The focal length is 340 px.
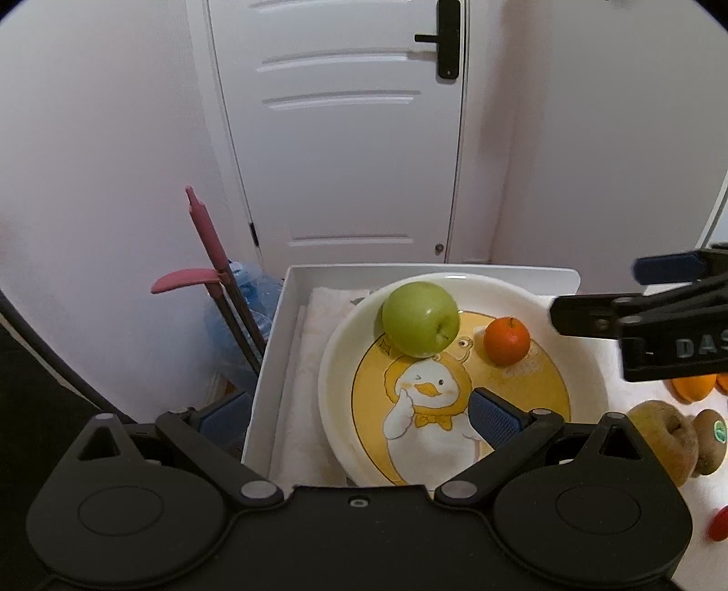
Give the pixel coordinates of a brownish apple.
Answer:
(664,441)

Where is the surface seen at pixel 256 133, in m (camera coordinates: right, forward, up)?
(-0.342, 0.963, 0.596)

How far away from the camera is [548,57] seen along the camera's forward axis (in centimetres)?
59.5

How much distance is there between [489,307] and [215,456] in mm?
246

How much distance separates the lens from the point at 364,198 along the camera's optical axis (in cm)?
115.7

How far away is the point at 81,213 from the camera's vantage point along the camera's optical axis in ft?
1.494

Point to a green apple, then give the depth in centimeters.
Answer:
[421, 318], 21.7 centimeters

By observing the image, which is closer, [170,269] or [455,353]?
[455,353]

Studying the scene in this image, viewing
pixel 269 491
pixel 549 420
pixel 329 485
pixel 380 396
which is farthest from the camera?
pixel 380 396

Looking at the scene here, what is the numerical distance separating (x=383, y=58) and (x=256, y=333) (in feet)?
2.808

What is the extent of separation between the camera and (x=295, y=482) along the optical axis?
18.5cm

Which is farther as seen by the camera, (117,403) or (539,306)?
(117,403)

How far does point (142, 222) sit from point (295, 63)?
24.92 inches

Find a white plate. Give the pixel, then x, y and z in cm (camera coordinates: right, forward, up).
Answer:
(337, 363), at (-1.5, 22.2, -3.2)

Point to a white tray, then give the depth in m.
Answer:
[273, 363], 0.220 m

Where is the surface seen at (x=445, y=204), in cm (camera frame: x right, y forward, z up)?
(30.8, 115.9, 40.1)

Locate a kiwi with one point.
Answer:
(710,441)

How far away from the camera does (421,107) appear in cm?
89.4

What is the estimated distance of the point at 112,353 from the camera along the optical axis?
1.861 ft

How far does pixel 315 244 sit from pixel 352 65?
2.296 feet

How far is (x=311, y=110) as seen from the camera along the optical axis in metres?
0.912

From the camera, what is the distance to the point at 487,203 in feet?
3.759
